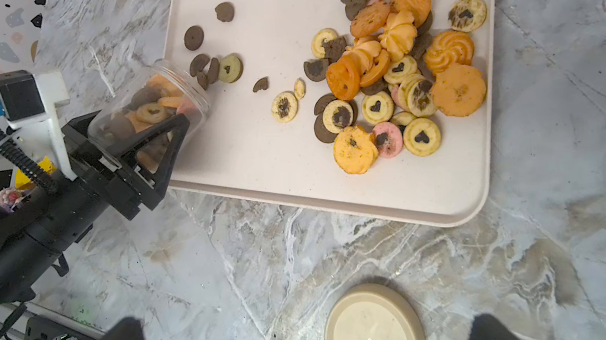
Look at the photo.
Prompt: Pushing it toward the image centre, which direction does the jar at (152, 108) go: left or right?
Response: right

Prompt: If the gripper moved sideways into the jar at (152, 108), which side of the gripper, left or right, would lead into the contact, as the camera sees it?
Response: left

